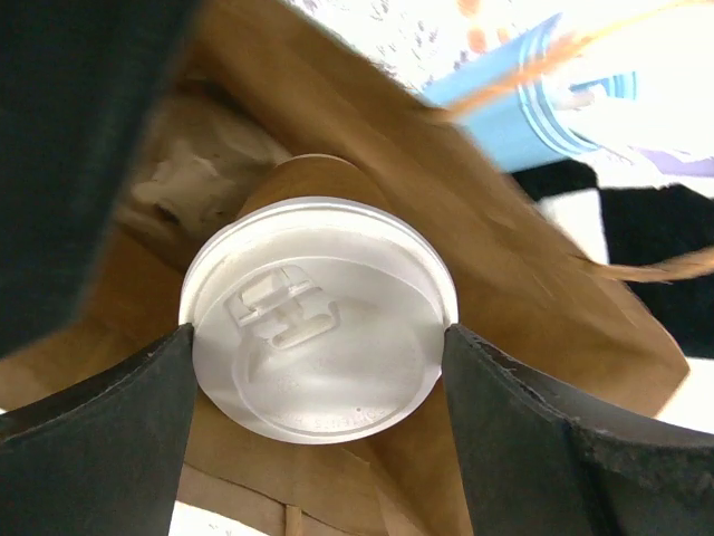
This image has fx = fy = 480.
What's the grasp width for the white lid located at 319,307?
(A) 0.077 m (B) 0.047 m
(A) 0.077 m

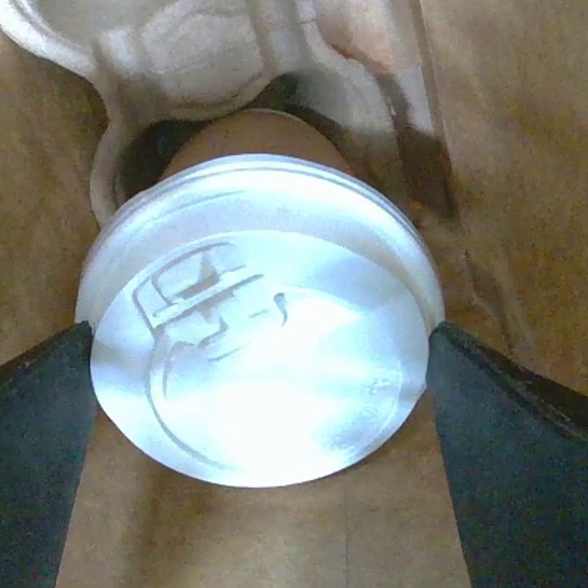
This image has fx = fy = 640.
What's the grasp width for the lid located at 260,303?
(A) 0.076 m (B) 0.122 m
(A) 0.076 m

